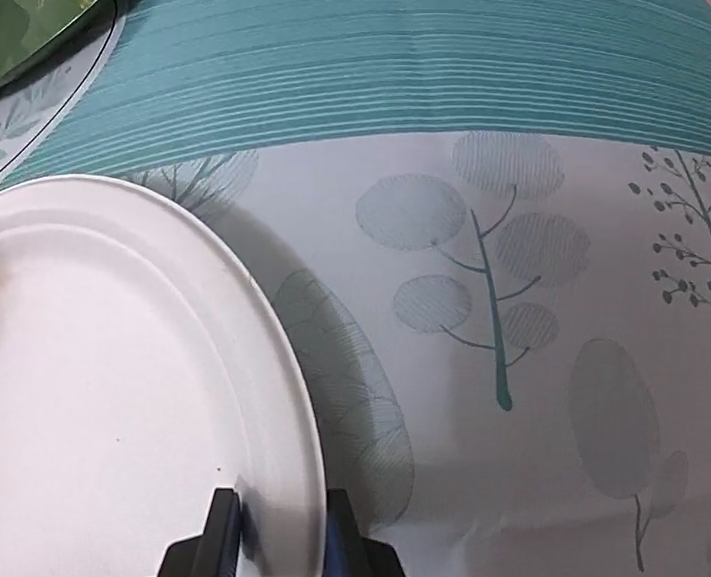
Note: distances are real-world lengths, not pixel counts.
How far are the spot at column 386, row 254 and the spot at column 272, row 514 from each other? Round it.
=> A string stretched from the spot at column 386, row 254 to the spot at column 272, row 514 would measure 3 inches.
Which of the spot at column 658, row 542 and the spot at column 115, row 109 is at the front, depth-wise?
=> Of the spot at column 658, row 542 and the spot at column 115, row 109, the camera is closer to the spot at column 658, row 542.
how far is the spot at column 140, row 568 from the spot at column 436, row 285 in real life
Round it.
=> A straight line from the spot at column 436, row 285 to the spot at column 140, row 568 would be 5 inches long.
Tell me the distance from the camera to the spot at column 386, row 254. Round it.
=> The depth of the spot at column 386, row 254 is 6 inches.
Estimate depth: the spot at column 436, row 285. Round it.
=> The camera sees the spot at column 436, row 285 at a depth of 6 inches.
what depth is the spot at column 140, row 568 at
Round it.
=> Along the camera's viewing axis, the spot at column 140, row 568 is 5 inches out.
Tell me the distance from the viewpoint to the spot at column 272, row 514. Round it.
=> The camera is separated from the spot at column 272, row 514 by 4 inches.
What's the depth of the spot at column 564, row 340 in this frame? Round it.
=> The spot at column 564, row 340 is at a depth of 6 inches.
